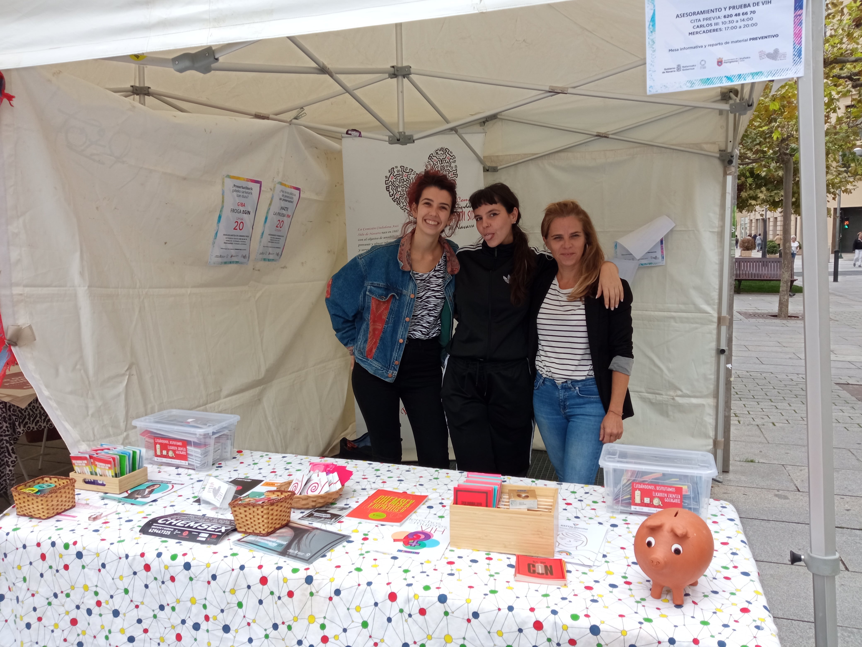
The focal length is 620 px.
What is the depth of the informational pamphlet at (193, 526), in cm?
149.7
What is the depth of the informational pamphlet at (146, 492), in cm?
176.1
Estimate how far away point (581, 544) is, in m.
1.402
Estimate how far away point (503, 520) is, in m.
1.356
